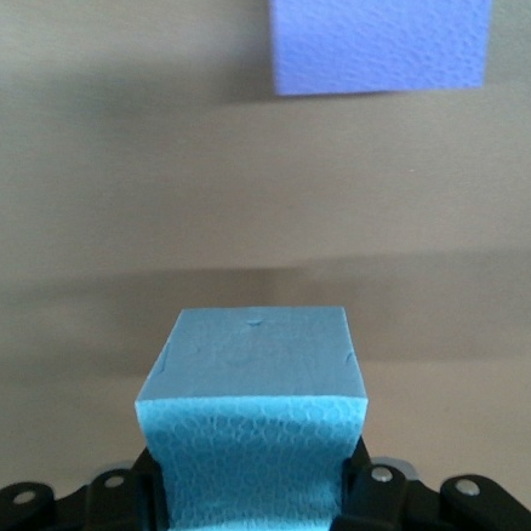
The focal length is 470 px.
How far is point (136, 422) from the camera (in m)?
0.271
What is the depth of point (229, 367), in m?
0.130
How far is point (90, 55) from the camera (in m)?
0.188
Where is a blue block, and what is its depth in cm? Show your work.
Position in the image: (352, 33)
Edges: (273, 33), (486, 33)
Apparent size = 486 - 273 = 213 px
Physical size ~ 5.8 cm
Depth = focal length * physical size / apparent size = 470 * 5.8 / 213 = 12.8 cm
